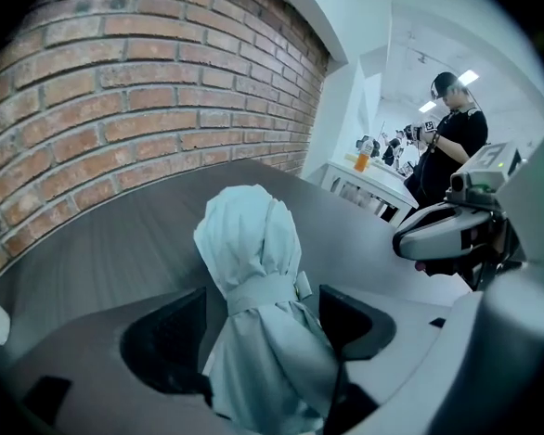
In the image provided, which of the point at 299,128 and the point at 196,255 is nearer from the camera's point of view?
the point at 196,255

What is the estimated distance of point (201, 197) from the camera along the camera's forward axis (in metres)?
0.285

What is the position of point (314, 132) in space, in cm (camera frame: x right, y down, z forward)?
(30.8, -62.3, 91.4)

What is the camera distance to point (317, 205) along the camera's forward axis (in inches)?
13.48

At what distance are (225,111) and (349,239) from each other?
50.0cm

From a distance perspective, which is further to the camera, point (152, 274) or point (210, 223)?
point (152, 274)

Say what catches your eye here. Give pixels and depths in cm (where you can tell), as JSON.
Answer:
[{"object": "person", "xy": [449, 136]}, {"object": "umbrella", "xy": [259, 264], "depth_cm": 9.7}]

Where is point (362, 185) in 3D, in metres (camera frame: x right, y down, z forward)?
(0.559, -0.198, 0.774)

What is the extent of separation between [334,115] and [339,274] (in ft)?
3.369

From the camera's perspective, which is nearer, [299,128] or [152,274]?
[152,274]

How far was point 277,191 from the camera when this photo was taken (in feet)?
1.193

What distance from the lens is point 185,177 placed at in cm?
34.7

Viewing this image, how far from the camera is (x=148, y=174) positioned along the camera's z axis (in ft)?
0.932

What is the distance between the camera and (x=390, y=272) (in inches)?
8.06

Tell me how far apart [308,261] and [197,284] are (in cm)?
15.6

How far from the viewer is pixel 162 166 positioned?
307 millimetres

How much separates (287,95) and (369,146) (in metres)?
0.538

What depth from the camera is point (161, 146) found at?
0.918 feet
